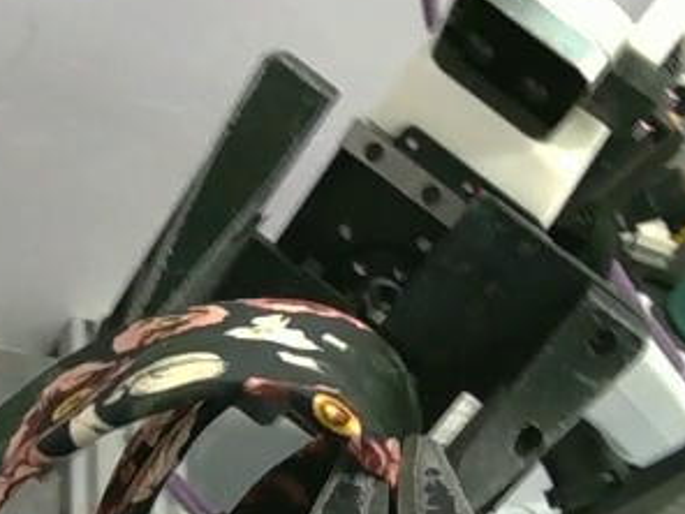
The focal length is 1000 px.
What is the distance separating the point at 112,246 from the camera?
0.79 m

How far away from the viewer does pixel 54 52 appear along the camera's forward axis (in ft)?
2.20

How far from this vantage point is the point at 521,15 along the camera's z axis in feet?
0.81

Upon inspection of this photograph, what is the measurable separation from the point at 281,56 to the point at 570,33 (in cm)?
7.6

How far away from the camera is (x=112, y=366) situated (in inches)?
5.76

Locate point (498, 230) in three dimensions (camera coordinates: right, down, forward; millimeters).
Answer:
(43, -7, 271)

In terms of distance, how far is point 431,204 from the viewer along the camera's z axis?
28.4 cm

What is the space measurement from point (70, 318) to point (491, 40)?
64.0 centimetres

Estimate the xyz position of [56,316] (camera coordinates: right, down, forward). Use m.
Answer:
(-0.231, 0.049, 0.828)

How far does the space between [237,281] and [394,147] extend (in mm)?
59

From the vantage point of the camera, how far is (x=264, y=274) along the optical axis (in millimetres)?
294

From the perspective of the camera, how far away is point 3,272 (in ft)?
2.58

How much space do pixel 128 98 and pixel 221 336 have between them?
1.921ft

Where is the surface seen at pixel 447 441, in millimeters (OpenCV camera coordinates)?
(31, 54, 287)

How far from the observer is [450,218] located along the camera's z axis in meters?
0.28

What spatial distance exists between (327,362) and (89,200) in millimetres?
642

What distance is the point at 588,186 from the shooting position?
342 millimetres
